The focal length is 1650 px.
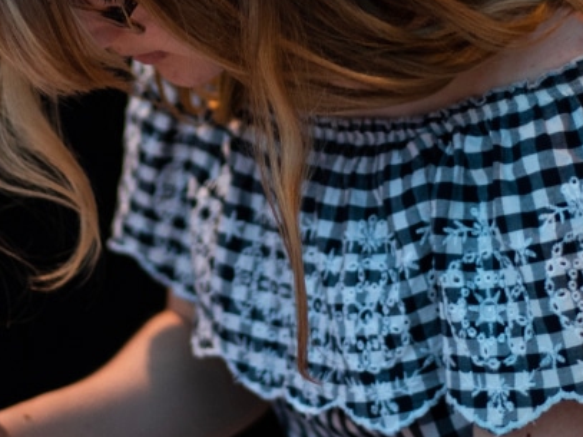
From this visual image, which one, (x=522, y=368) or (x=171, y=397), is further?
(x=171, y=397)

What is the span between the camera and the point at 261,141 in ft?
3.41

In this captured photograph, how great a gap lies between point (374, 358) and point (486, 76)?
0.66 ft

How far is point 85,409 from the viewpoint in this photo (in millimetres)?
1305

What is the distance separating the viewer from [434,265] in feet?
3.53

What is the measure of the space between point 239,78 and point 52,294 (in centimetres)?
61

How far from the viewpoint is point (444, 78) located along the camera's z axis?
102 cm

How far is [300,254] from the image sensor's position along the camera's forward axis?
102cm

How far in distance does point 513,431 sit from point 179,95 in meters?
0.43

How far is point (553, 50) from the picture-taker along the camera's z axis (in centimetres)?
104

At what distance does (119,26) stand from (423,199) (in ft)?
0.77

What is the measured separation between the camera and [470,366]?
3.35 ft

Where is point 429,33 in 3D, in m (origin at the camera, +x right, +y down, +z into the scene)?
(0.08, -0.11, 1.02)

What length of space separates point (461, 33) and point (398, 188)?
13 cm

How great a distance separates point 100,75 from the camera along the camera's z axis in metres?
1.05

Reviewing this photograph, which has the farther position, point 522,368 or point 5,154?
point 5,154

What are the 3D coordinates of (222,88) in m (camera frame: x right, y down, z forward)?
(-0.05, -0.10, 1.21)

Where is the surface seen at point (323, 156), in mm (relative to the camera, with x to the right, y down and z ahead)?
(22, -44, 1167)

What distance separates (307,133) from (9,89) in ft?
0.79

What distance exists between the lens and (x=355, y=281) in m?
1.12
